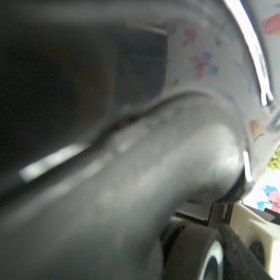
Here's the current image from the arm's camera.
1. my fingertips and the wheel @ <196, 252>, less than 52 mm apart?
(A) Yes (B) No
(A) Yes
